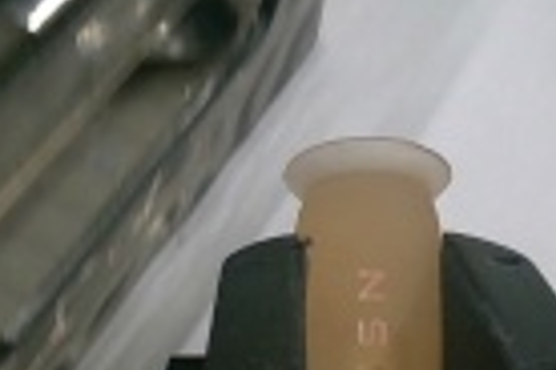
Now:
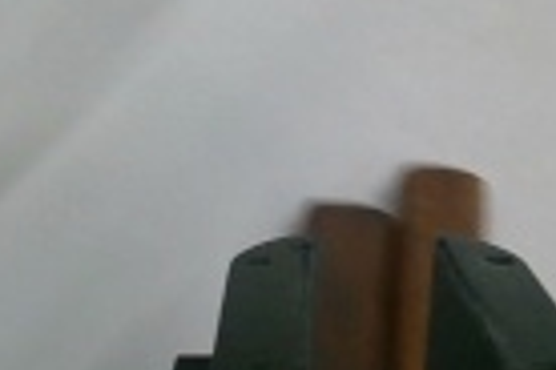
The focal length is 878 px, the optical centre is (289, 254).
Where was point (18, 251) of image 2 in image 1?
out of view
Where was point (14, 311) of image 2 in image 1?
out of view
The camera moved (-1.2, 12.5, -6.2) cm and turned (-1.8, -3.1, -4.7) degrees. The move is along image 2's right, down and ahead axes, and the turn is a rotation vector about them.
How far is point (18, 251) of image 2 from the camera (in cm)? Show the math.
Same point in image 1: out of view, so can't triangulate
Depth by eye ~ 15.7 cm
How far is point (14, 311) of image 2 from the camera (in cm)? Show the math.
Same point in image 1: out of view, so can't triangulate
Depth by eye ~ 15.2 cm
